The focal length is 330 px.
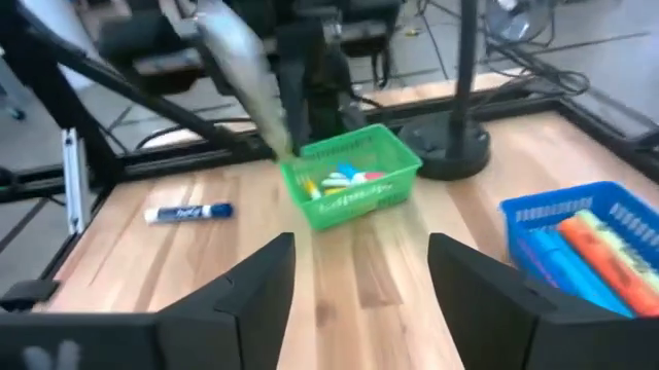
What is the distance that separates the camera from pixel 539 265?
11.33 inches

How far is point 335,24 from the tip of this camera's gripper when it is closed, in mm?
174

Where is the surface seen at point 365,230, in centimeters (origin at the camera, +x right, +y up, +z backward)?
(4.1, -5.2, -38.7)

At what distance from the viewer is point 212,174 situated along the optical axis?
52.7 cm

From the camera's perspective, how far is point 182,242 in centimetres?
41.6

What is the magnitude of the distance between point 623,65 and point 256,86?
3.088 metres

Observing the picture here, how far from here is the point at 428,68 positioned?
2782 millimetres

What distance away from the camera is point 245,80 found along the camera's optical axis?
0.191 meters

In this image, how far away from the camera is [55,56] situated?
16.30 inches

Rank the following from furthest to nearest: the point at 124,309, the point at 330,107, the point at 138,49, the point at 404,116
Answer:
1. the point at 404,116
2. the point at 330,107
3. the point at 124,309
4. the point at 138,49

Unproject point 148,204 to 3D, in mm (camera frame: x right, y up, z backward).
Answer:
(-267, -26, -488)

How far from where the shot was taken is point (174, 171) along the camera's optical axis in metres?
0.538

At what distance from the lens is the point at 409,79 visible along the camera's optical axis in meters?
2.683

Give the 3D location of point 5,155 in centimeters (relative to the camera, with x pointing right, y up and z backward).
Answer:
(-252.9, 23.7, -257.7)

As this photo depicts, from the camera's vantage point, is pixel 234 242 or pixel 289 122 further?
pixel 234 242

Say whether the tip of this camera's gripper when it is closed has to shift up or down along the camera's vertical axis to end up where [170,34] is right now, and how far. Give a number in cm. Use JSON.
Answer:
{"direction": "up", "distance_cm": 11.3}

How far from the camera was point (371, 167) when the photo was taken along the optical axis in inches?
18.79

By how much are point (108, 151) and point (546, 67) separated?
0.762 metres

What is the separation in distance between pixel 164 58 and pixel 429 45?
11.186 feet

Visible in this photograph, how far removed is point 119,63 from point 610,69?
10.024 feet

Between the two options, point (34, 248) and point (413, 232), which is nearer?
point (413, 232)

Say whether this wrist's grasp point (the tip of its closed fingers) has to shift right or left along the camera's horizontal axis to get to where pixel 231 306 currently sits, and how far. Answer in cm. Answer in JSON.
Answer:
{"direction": "left", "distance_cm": 2.9}

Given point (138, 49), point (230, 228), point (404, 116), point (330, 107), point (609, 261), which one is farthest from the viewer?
point (404, 116)

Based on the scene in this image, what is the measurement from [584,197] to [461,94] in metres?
0.199

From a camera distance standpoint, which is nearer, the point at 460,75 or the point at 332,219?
the point at 332,219

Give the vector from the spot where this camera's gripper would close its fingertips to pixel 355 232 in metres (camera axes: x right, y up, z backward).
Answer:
(0.019, -0.036, -0.277)

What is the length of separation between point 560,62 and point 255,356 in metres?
3.152
